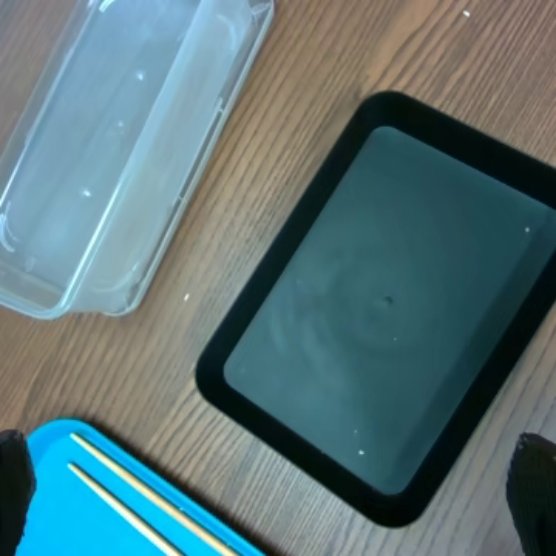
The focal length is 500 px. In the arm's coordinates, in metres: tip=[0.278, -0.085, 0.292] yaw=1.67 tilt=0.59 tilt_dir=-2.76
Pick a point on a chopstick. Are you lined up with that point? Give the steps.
Chopstick: pixel (195, 527)
Spot straight below the gripper: (339, 373)
Gap right in the picture ≈ -0.111 m
Gap up in the picture ≈ -0.120 m
Picture right, in the arm's axes = (cos(yaw), sin(yaw)) = (cos(1.67), sin(1.67)) = (-0.099, 0.995)
Picture up, in the arm's axes = (-sin(yaw), cos(yaw)) = (-0.995, -0.099)
Move = gap right * picture right + gap up * picture up = -0.111 * (-0.099, 0.995) + (-0.120) * (-0.995, -0.099) = (0.130, -0.099) m
New position = tip + move = (0.278, -0.085) + (0.130, -0.099) = (0.408, -0.184) m
Distance to move = sqrt(0.130^2 + (-0.099)^2) = 0.163 m
Lined up (within 0.02 m)? 0.163 >= 0.02, so no
